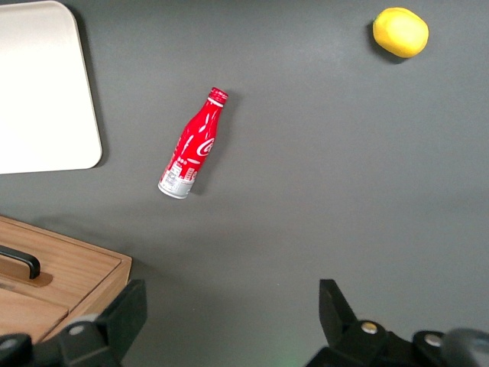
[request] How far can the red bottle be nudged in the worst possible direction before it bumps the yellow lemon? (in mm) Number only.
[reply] 229
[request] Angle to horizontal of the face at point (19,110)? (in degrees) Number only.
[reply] 1
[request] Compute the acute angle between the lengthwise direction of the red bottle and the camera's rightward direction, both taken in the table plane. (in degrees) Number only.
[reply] 61
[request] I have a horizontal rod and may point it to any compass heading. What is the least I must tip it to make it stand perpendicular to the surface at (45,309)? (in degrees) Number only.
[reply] 7
